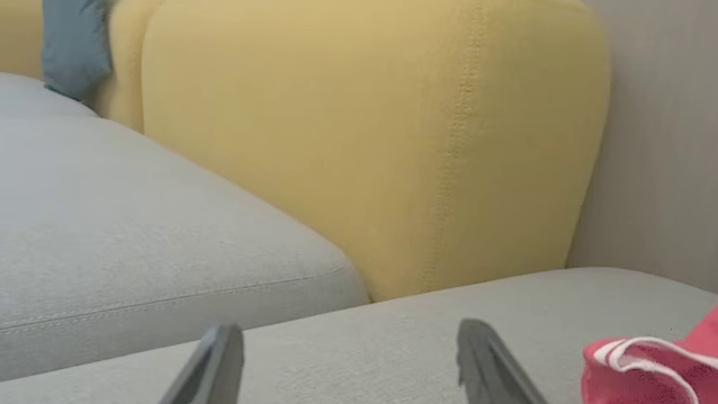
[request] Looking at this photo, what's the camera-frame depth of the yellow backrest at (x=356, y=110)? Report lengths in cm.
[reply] The yellow backrest at (x=356, y=110) sits about 74.5 centimetres away.
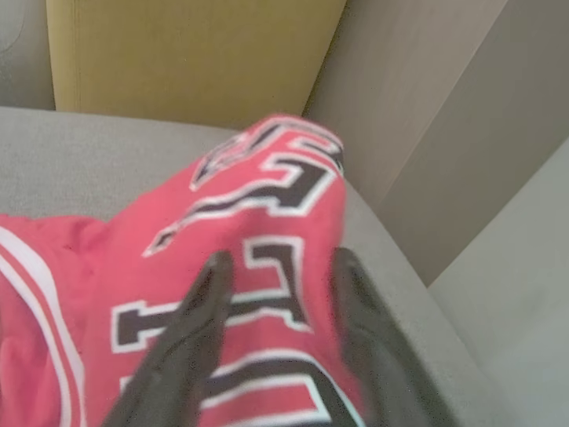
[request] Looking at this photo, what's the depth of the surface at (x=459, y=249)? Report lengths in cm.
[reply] The surface at (x=459, y=249) sits about 59.7 centimetres away.
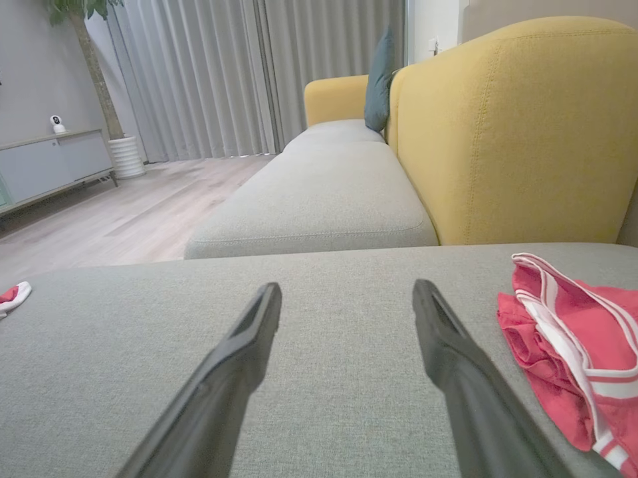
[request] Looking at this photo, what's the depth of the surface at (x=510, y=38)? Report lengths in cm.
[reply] The surface at (x=510, y=38) sits about 49.6 centimetres away.
